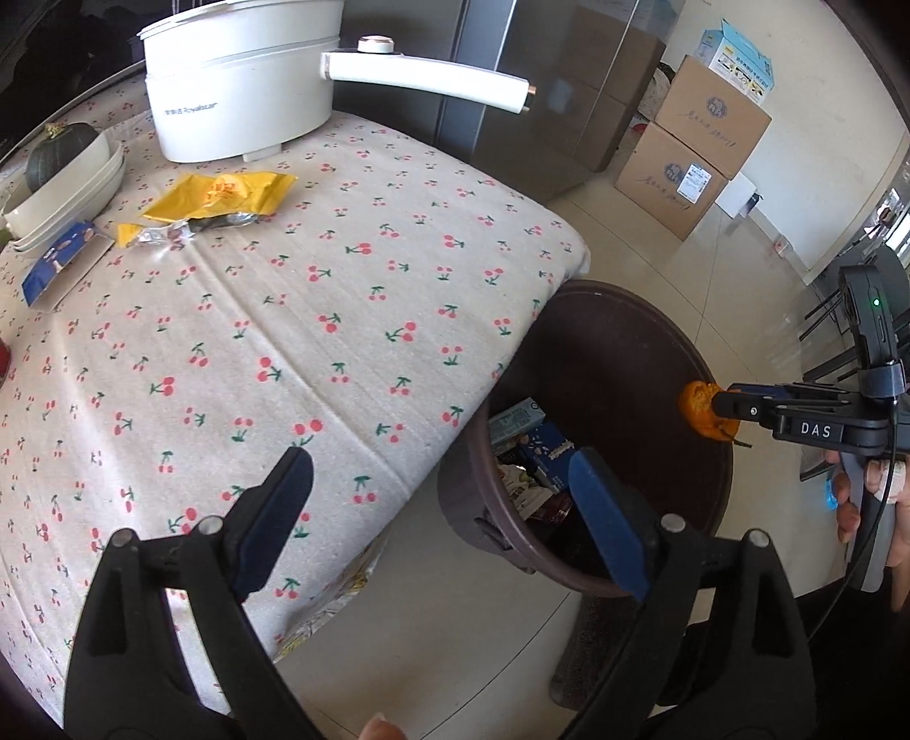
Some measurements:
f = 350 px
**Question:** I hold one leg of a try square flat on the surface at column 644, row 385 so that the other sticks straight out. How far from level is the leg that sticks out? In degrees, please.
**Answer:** approximately 7°

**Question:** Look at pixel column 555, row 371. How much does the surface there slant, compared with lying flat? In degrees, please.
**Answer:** approximately 88°

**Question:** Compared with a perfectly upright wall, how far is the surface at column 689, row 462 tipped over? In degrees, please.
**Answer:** approximately 1°

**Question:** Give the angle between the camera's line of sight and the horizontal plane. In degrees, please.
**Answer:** approximately 57°

